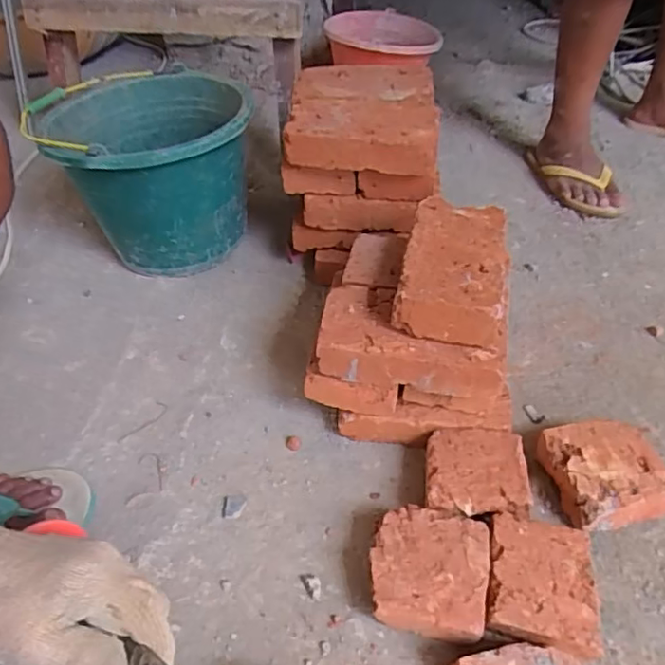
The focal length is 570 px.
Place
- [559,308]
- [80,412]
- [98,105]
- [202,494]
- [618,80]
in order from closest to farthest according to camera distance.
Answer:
1. [202,494]
2. [80,412]
3. [559,308]
4. [98,105]
5. [618,80]

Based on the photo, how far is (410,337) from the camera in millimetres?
578

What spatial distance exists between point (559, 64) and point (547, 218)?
24.1 centimetres

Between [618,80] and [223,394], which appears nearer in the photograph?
[223,394]

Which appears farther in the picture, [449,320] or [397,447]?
[397,447]

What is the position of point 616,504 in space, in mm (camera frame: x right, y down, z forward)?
(271, 164, 556)

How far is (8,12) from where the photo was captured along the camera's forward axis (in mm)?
1107

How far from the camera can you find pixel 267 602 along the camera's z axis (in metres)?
0.551

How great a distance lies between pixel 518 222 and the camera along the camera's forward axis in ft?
3.121

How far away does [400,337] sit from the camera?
579 mm

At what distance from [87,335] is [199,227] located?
0.217 m

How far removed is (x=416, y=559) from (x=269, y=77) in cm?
115.8

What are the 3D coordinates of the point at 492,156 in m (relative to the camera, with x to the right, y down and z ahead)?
(0.303, -0.334, 1.084)

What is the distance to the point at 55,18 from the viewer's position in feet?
3.186

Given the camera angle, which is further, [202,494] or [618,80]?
[618,80]

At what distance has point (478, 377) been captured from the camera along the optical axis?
0.561m

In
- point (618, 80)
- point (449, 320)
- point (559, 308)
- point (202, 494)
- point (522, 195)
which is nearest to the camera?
point (449, 320)

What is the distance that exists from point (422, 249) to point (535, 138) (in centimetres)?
64.6

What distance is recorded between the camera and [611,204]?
93.4 cm

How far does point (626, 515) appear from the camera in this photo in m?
0.569

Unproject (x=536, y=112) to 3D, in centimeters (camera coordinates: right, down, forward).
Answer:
(40.6, -43.9, 114.3)

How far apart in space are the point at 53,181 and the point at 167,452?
69.0 cm

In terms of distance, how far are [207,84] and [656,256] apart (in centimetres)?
72.7
